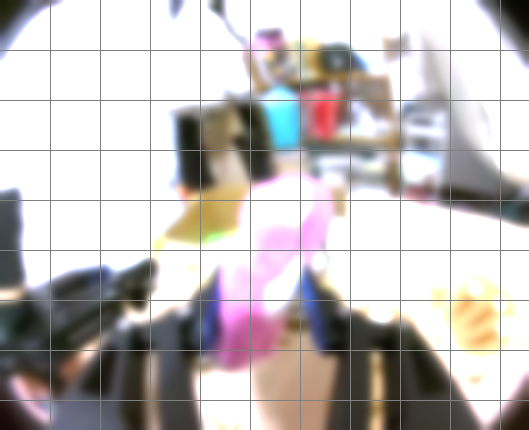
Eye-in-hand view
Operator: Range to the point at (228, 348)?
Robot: approx. 7.9 centimeters
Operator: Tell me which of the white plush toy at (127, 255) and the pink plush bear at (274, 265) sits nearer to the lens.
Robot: the pink plush bear
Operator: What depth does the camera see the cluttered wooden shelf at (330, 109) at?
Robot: approx. 84.5 centimeters
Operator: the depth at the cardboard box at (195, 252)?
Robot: approx. 23.9 centimeters
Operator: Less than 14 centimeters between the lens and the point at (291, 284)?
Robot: yes
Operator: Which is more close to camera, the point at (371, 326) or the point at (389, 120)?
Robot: the point at (371, 326)
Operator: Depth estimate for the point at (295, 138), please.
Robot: approx. 98.3 centimeters
